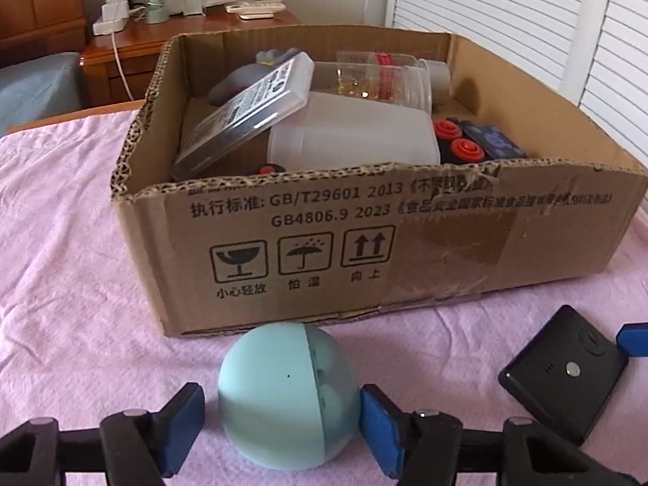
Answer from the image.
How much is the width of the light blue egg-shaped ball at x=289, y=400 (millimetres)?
Around 48 mm, I'd say.
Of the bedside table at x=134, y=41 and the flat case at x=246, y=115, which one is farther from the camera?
I'd go with the bedside table.
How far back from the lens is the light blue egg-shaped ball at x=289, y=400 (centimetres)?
The depth is 13.5 cm.
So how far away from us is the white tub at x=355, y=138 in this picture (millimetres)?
195 mm.
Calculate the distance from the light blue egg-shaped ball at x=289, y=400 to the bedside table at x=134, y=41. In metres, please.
Straight line: 0.851 m.
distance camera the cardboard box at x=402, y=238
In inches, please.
About 6.2 in.
